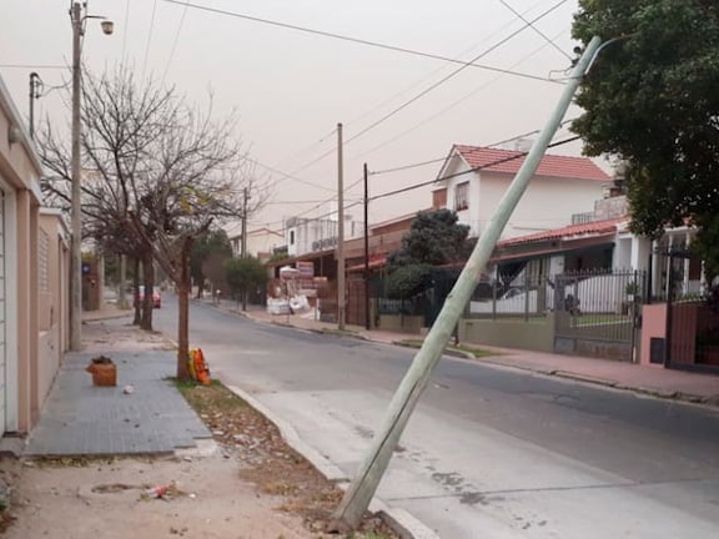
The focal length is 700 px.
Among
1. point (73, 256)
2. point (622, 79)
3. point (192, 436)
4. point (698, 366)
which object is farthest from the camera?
point (73, 256)

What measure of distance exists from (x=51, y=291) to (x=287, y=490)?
741cm

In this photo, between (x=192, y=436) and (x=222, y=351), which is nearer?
(x=192, y=436)

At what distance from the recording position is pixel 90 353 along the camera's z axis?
17919mm

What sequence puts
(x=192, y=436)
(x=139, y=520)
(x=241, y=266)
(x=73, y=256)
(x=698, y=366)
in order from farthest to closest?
(x=241, y=266) > (x=73, y=256) > (x=698, y=366) > (x=192, y=436) > (x=139, y=520)

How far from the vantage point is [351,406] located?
1113cm

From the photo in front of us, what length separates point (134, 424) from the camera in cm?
854

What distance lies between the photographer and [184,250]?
12.2 m

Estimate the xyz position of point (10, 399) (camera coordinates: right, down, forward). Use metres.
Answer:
(-3.68, 1.38, 7.46)

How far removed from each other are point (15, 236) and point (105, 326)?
78.8 ft

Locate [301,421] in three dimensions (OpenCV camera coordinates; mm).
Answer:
(-808, 2116, 9795)

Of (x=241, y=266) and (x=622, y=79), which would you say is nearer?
(x=622, y=79)

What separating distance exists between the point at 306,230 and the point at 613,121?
5621 cm

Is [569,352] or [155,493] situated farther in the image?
[569,352]

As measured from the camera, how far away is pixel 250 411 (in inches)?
392

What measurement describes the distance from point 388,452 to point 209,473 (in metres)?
2.30

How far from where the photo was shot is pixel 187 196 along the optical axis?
19842 millimetres

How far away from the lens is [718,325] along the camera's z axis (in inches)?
602

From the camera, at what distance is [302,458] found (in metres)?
7.25

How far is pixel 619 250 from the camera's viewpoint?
85.0ft

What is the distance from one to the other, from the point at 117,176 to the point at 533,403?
37.9 ft

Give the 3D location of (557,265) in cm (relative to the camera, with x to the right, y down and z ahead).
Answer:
(799, -18, 2818)

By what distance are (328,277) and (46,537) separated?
153 feet
